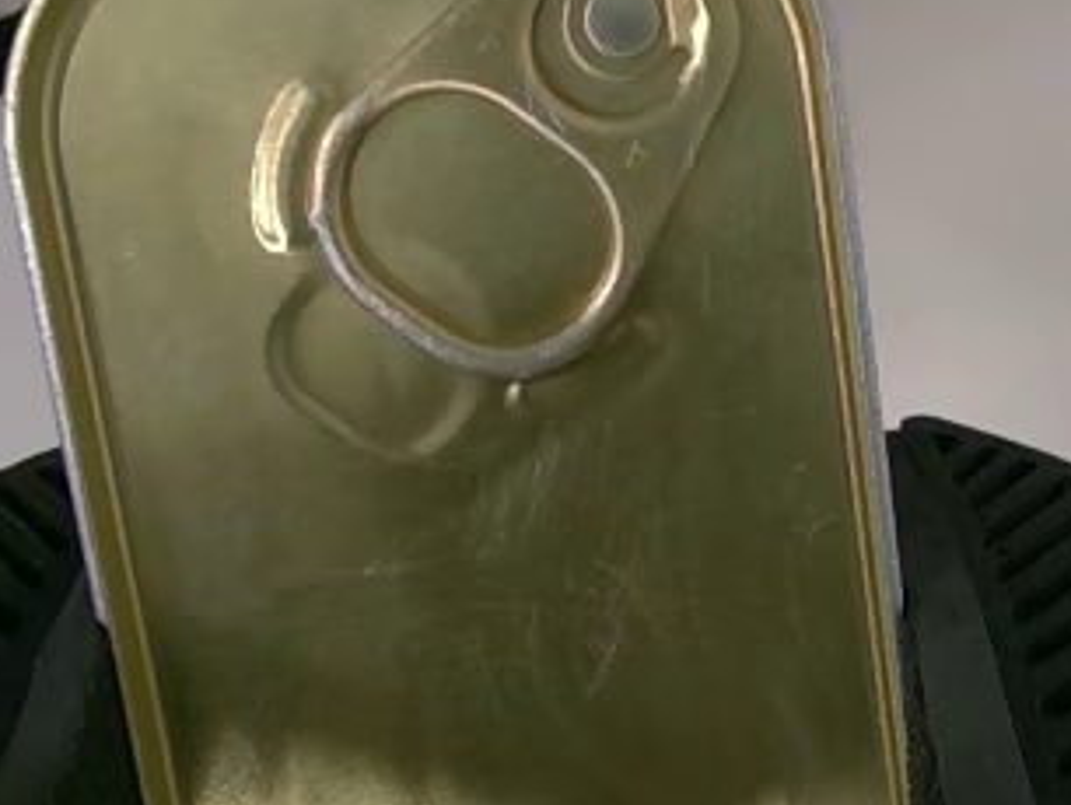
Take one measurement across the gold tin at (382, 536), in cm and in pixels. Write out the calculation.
True size ~ 5.2 cm
Edge pixels: (97, 579), (875, 463)
Apparent size = sqrt((875 - 97)**2 + (579 - 463)**2) = 787 px
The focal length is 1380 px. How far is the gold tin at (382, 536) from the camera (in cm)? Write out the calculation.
Distance = focal length * true size / apparent size = 1380 * 5.2 / 787 = 9.1 cm
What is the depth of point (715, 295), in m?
0.09
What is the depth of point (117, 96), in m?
0.09
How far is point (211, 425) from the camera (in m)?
0.09
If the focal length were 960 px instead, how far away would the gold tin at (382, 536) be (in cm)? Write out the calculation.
Distance = focal length * true size / apparent size = 960 * 5.2 / 787 = 6.3 cm
